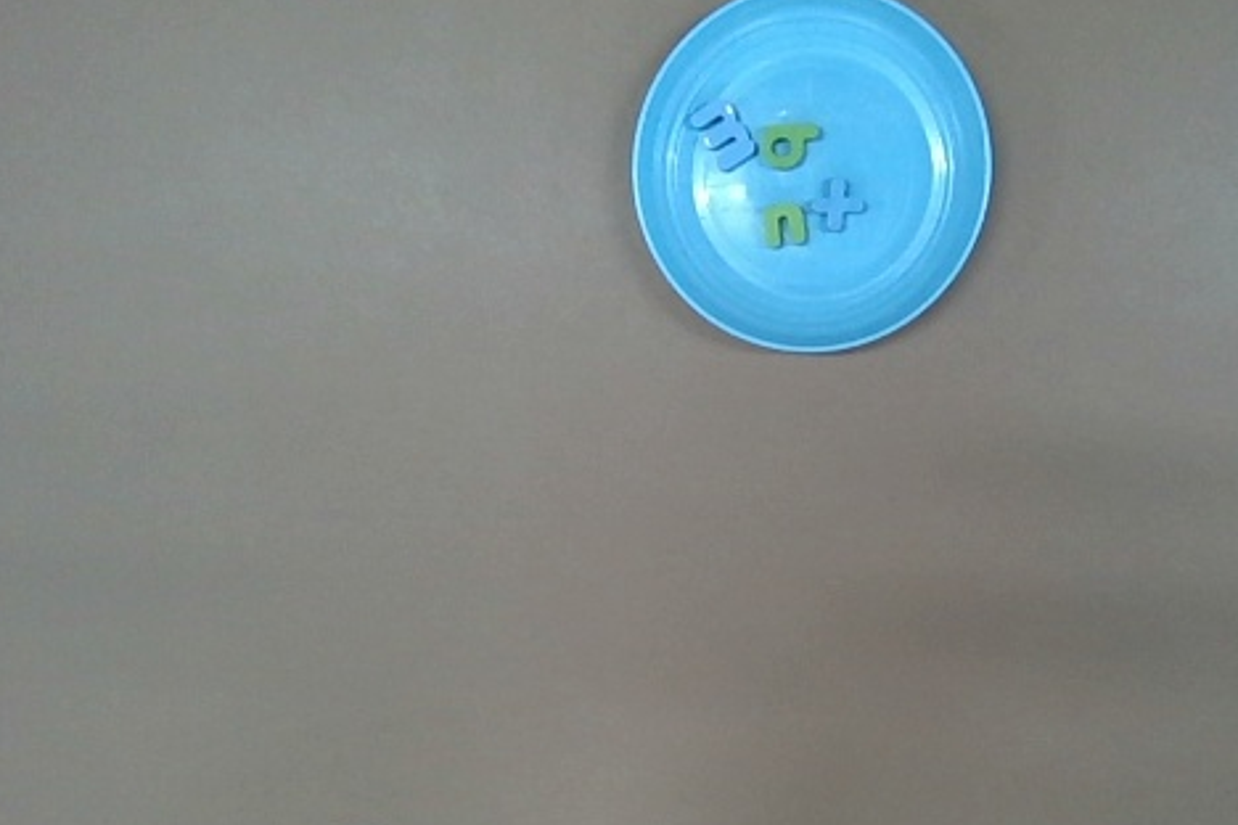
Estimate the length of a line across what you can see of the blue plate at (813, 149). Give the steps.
Real size ≈ 19.9 cm
Opposite edges: (633, 166), (990, 166)
Size in pixels = 990 − 633 = 357 px
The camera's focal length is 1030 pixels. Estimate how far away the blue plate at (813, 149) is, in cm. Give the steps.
Depth = focal length × real size ÷ size in pixels = 1030 × 19.9 ÷ 357 = 57.4 cm
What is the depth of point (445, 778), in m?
0.67
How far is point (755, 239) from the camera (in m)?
0.59
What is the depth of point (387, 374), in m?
0.62
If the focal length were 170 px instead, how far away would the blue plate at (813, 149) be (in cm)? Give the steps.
Depth = focal length × real size ÷ size in pixels = 170 × 19.9 ÷ 357 = 9.5 cm
